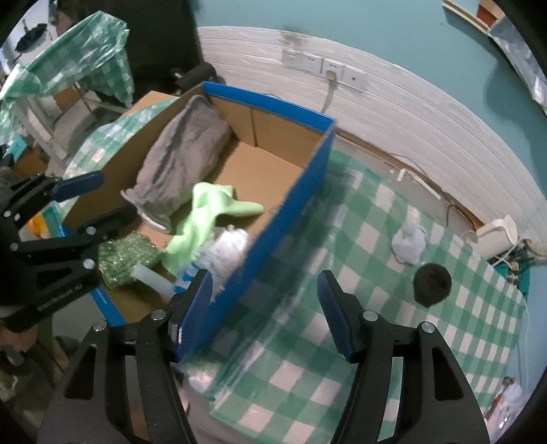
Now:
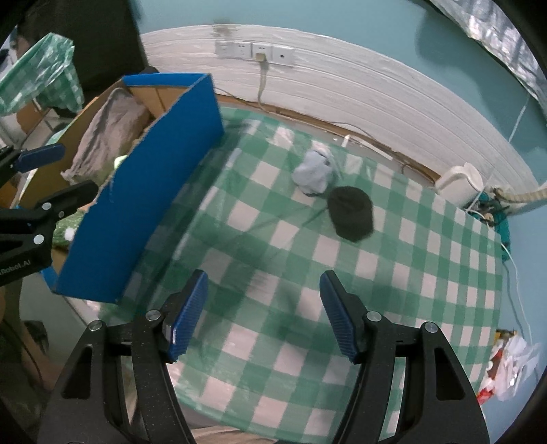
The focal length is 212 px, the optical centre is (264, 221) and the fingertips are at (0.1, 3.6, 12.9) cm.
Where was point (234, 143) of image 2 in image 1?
[339, 197]
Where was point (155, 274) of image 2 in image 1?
[253, 333]
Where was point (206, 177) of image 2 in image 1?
[312, 233]
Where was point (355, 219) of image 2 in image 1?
[435, 293]
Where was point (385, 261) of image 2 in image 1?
[442, 323]
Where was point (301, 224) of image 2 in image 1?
[392, 291]
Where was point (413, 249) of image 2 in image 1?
[462, 312]
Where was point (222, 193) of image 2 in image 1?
[330, 256]
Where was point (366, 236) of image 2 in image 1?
[435, 303]
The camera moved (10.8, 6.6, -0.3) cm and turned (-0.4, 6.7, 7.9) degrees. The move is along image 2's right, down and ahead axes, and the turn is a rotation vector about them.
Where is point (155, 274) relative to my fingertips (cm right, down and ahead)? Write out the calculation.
Match in image 1: (253, 333)
Lens distortion: too large to triangulate
Estimated depth ~ 21.6 cm
Right of the camera ~ -12.6 cm
Down from the camera ~ 6.2 cm
From the fingertips = (right, down, depth) - fingertips = (-12.6, 6.2, 21.6) - (0.1, 3.6, 12.9) = (-12.7, 2.6, 8.7) cm
If I closed now, would that point be between the fingertips? no
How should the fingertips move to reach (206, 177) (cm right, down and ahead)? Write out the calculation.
Match in image 1: (312, 233)
Lens distortion: small
With the camera's turn undone = (312, 233) rotated by (0.4, -6.7, -7.9) degrees = (288, 226)
Disparity in x = 288 - 206 = 82 px
Pixels from centre = 288 - 264 = 24 px
Depth = (focal length * move right - pixels from centre * move ahead) / disparity = (212 * 10.8 - 24 * (-0.3)) / 82 = (2289.6 - (-7.2)) / 82 = 2296.8 / 82 = 28.0 cm
Right of the camera ~ -8.0 cm
Down from the camera ~ -6.0 cm
From the fingertips = (right, down, depth) - fingertips = (-8.0, -6.0, 28.0) - (0.1, 3.6, 12.9) = (-8.1, -9.6, 15.1) cm
If I closed now, would that point be between the fingertips? no
